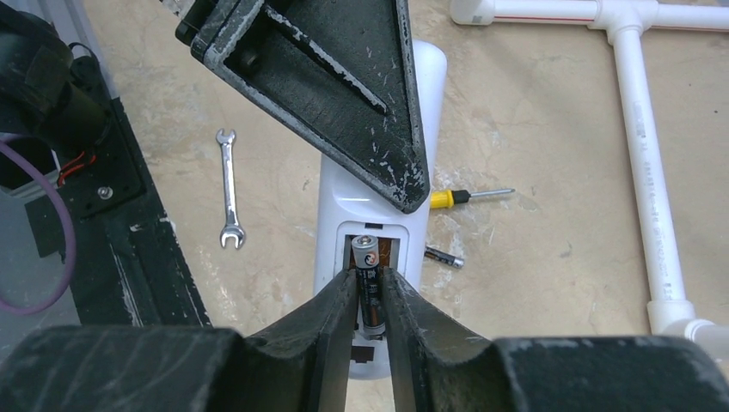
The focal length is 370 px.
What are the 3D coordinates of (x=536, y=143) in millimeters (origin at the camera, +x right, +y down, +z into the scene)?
(179, -73, 403)

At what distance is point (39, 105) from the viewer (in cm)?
30.5

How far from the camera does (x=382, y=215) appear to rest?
14.0 centimetres

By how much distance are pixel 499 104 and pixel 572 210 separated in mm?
140

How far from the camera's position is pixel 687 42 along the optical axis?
1.453 feet

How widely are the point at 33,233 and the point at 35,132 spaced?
11.0cm

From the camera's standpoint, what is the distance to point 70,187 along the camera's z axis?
1.263 ft

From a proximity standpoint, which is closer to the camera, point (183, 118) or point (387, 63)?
point (387, 63)

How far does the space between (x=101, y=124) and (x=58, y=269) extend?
154 millimetres

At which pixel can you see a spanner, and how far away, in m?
(229, 189), 0.388 m

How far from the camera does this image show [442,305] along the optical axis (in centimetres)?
35.3

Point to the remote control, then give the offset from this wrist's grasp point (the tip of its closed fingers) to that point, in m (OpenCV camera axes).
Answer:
(335, 215), offset (-0.012, -0.025, -0.008)

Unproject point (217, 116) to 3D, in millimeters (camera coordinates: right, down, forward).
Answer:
(-172, -106, 416)

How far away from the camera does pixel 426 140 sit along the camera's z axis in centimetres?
14.0

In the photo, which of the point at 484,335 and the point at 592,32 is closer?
the point at 484,335

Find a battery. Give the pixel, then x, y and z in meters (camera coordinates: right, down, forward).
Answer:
[370, 300], at (0.000, 0.035, 0.145)

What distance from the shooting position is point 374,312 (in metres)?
0.147

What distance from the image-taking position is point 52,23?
461 mm

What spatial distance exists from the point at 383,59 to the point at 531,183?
1.036 feet

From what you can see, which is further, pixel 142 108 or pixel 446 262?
pixel 142 108
